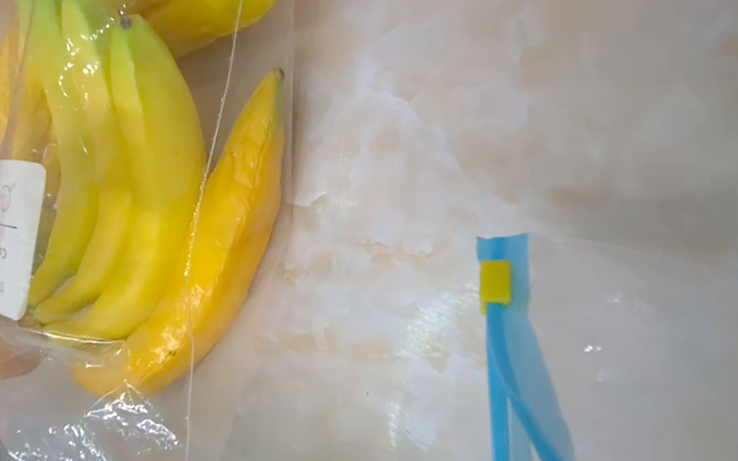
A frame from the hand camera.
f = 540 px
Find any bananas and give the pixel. (x=142, y=174)
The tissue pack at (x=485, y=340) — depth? Not in view.
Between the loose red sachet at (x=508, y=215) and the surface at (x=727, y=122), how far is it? Not in the image.
